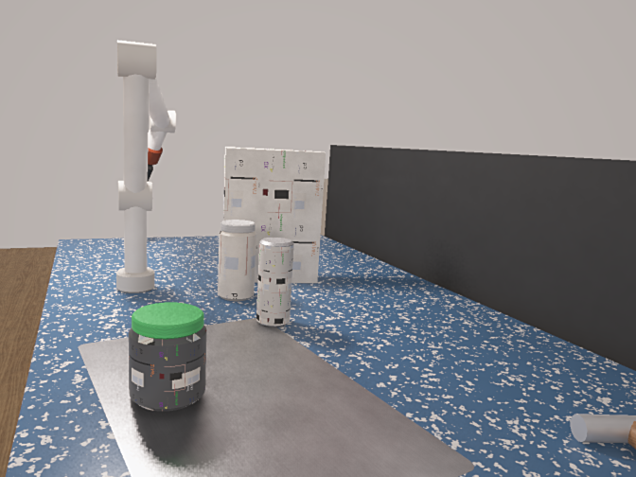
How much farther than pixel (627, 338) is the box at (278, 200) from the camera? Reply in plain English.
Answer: Depth-wise, the box at (278, 200) exceeds pixel (627, 338) by 0.227 m.
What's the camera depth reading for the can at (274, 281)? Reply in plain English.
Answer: The can at (274, 281) is at a depth of 0.748 m.
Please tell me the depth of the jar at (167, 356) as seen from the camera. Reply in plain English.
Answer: The depth at the jar at (167, 356) is 0.493 m.
